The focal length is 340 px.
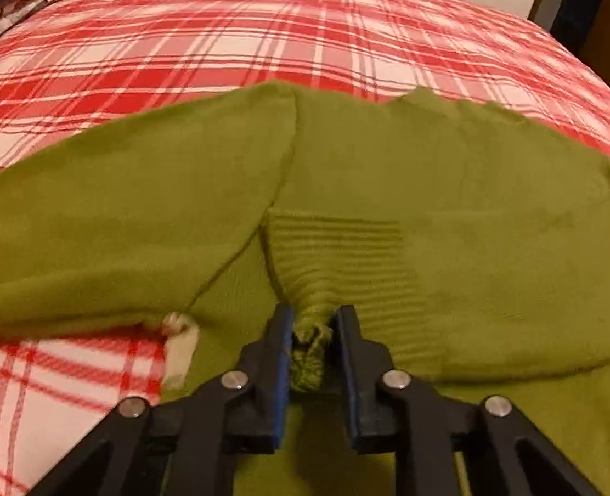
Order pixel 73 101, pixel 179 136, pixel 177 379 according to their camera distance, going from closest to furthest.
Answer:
pixel 177 379 < pixel 179 136 < pixel 73 101

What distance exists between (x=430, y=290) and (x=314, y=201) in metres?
0.070

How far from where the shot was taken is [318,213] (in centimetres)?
14.6

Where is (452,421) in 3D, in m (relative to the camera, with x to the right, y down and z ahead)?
(0.036, 0.043, 0.068)

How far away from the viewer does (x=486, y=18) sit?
0.690m

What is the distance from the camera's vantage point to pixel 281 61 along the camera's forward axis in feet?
0.888

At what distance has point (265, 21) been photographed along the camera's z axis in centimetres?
33.4

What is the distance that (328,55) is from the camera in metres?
0.294

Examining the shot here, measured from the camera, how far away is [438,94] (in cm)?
28.7

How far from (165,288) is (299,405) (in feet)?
0.210

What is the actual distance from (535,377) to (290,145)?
7.07 inches

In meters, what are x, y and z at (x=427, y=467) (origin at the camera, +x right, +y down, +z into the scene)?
(0.023, 0.042, 0.051)

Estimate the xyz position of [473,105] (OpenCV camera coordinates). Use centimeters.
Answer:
(16.1, -13.5, 27.1)

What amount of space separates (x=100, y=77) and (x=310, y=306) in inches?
11.13

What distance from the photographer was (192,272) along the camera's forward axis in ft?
0.404

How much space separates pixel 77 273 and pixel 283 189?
0.342 ft

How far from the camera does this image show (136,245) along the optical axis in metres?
0.130

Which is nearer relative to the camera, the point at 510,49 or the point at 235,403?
the point at 235,403

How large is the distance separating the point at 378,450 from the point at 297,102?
210mm

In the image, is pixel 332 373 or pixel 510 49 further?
pixel 510 49

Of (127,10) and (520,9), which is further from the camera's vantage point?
(520,9)

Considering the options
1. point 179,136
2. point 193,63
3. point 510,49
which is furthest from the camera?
point 510,49

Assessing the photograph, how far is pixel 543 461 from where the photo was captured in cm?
4.7
